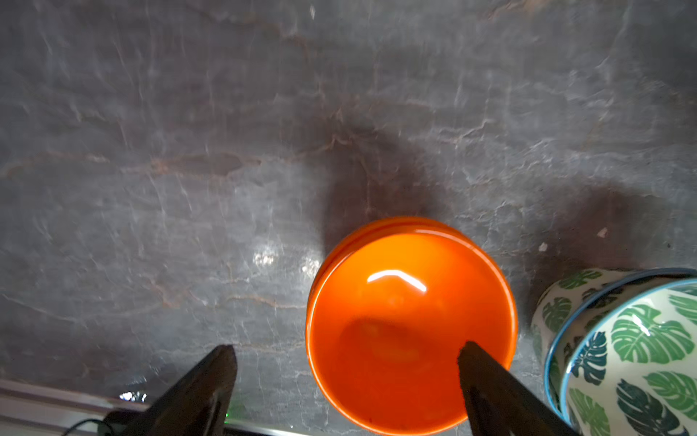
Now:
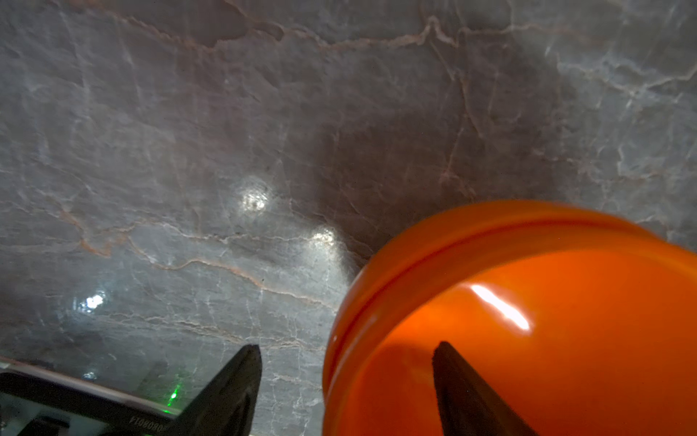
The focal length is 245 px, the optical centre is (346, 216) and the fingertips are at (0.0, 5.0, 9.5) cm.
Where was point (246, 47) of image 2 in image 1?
[243, 172]
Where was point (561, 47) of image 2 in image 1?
[406, 130]
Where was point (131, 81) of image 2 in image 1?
[186, 202]
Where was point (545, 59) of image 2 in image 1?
[400, 138]
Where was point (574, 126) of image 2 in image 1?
[431, 165]
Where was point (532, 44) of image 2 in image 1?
[390, 133]
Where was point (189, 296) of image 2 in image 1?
[230, 323]
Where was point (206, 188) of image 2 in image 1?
[232, 250]
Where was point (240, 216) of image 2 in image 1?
[254, 262]
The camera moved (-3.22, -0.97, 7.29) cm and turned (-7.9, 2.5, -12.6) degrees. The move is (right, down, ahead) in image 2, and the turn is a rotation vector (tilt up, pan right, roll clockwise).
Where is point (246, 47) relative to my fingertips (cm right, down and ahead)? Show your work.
In image 1: (243, 172)
Lens distortion: small, but non-square pixels can throw off triangulation
Estimated depth ~ 9.1 cm
Right of the camera ~ -3.7 cm
Down from the camera ~ -5.9 cm
Offset = (right, down, depth) - fingertips = (-3.7, -5.9, 9.1) - (0.0, 5.0, 9.5) = (-3.7, -10.9, -0.4) cm
Between the fingers? no
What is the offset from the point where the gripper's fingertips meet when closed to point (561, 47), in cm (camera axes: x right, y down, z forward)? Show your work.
In image 1: (406, 130)
Lens distortion: small
Without the rotation = (406, 130) rotated by (7.9, -2.5, 12.6) degrees = (420, 107)
Parallax in x = 420 - 561 = -141 px
Pixels from centre = 420 - 346 = 74 px
Depth = (focal length * move right - pixels from centre * move ahead) / parallax = (245 * (-3.22) - 74 * 7.29) / (-141) = (-788.9 - 539.46) / (-141) = -1328.36 / (-141) = 9.4 cm
Right of the camera ~ 8.3 cm
Down from the camera ~ -6.1 cm
Offset = (right, down, depth) - fingertips = (8.3, -6.1, 9.4) - (0.0, 5.0, 9.5) = (8.3, -11.1, -0.1) cm
Between the fingers? no
